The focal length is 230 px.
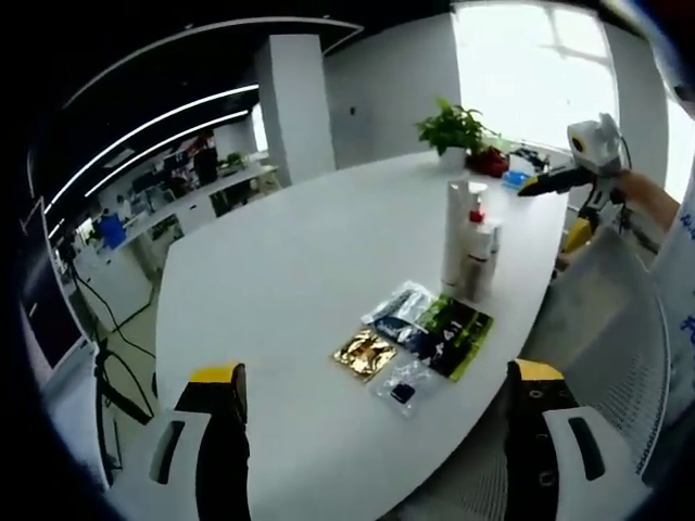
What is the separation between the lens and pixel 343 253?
49.2 centimetres

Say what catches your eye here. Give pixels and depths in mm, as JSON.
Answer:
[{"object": "tall white tube", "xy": [457, 232], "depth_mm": 270}, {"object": "potted plant", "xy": [457, 125], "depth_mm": 885}, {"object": "white table", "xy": [282, 271], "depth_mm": 463}]

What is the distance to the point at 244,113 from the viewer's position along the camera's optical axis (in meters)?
3.524

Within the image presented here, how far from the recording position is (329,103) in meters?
2.696

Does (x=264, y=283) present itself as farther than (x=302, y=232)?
No

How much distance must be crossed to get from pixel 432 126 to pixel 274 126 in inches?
81.92

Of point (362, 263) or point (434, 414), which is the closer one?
point (434, 414)

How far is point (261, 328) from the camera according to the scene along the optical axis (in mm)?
337

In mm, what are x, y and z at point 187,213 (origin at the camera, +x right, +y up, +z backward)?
(-1718, 515, -1636)

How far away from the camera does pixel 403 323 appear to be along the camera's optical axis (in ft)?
1.029

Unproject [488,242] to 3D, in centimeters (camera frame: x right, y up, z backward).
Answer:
(15.5, 3.2, -27.0)

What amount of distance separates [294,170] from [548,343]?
2.802 meters

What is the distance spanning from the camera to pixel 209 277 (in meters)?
0.488

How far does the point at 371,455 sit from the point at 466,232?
28.4 centimetres

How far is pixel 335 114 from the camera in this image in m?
2.762

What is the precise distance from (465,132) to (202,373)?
3.865 feet

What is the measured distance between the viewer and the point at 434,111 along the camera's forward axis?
6.718 ft

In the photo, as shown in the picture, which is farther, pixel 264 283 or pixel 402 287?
pixel 264 283
